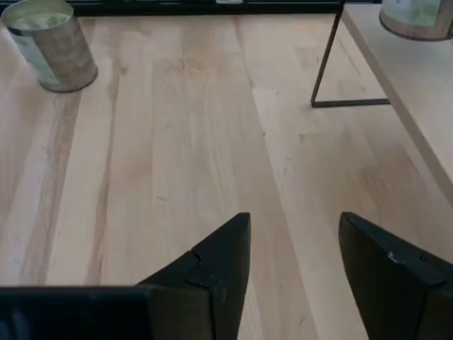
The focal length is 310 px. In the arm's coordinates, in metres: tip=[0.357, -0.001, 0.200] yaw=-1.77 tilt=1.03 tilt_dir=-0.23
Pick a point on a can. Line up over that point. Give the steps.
Can: at (41, 23)
Going straight down, the gripper lands at: (262, 338)
Offset right in the image: about -0.272 m
Offset up in the image: about 0.311 m
Image right, in the arm's axes = (cos(yaw), sin(yaw)) = (cos(-1.77), sin(-1.77)) = (-0.198, -0.980)
Image up, in the arm's axes = (-sin(yaw), cos(yaw)) = (0.980, -0.198)
Move = offset right * image right + offset up * image up = -0.272 * (-0.198, -0.980) + 0.311 * (0.980, -0.198) = (0.359, 0.205) m
Target = tip + move = (0.357, -0.001) + (0.359, 0.205) = (0.716, 0.204) m
Length of the move = sqrt(0.359^2 + 0.205^2) = 0.413 m
Lined up already (within 0.02 m)? 0.413 >= 0.02, so no
